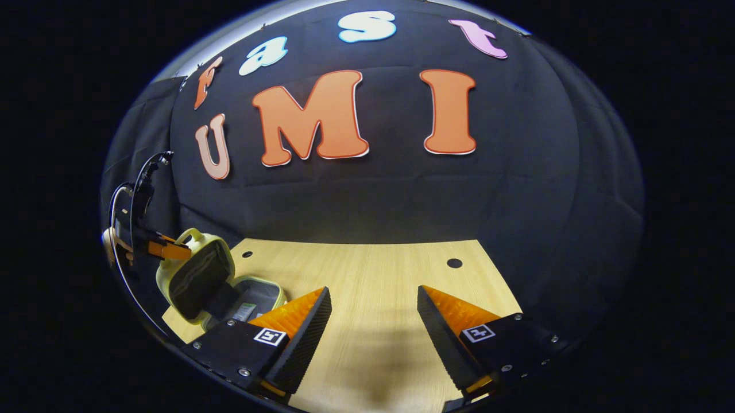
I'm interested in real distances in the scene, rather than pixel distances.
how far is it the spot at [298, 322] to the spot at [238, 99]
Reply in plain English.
749mm
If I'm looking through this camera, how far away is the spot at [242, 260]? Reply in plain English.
Somewhere near 644mm.
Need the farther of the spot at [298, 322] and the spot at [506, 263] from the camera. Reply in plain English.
The spot at [506, 263] is more distant.
